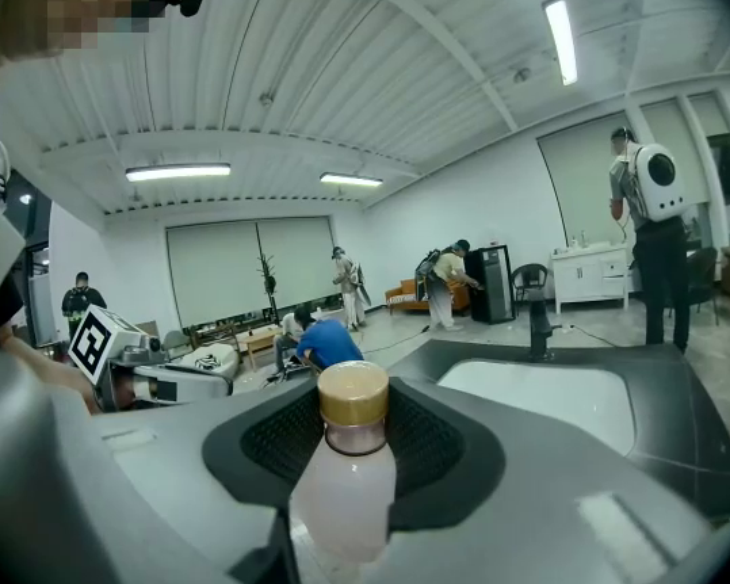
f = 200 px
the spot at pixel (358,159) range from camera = 266.1 centimetres.
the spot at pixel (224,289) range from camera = 338.6 centimetres.
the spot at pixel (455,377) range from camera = 50.9 centimetres.
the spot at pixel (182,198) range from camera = 250.6 centimetres.
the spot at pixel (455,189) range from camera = 329.7 centimetres.
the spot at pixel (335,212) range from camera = 467.5 centimetres.
